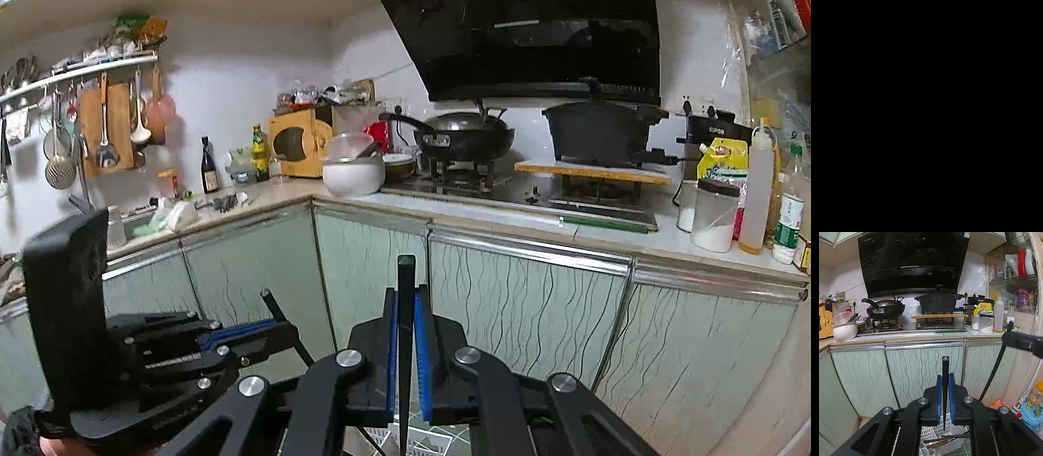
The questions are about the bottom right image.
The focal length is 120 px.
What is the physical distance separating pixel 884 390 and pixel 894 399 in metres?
0.097

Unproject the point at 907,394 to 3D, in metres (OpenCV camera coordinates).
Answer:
(-0.162, 0.327, 0.697)

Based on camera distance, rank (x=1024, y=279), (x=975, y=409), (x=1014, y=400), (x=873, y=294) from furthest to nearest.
(x=873, y=294)
(x=1014, y=400)
(x=1024, y=279)
(x=975, y=409)

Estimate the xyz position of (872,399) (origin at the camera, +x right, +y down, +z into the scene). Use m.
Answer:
(-0.444, 0.396, 0.695)

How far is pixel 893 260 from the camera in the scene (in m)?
0.724

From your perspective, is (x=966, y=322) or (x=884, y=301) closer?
(x=884, y=301)

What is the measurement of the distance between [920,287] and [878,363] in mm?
759

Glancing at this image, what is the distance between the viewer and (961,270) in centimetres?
81.8

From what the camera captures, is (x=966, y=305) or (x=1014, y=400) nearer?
(x=1014, y=400)

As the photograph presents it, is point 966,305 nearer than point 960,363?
No

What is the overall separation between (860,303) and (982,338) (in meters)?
1.202

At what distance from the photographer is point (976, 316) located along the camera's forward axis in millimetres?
711

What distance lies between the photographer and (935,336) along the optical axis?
23.68 inches

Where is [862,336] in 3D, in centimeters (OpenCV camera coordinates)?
(-43.1, -5.0, 63.3)

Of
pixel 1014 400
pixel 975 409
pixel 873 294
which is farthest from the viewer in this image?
pixel 873 294

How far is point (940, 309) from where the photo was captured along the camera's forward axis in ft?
2.544

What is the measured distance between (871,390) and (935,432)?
56.6cm

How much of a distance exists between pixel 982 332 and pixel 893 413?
0.706 m

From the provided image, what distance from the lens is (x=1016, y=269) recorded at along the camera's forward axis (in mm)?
574

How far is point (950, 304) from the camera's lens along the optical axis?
2.578 ft

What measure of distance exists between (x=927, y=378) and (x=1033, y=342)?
632 mm

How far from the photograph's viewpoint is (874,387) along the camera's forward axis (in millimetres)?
663

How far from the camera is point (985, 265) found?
3.125 feet
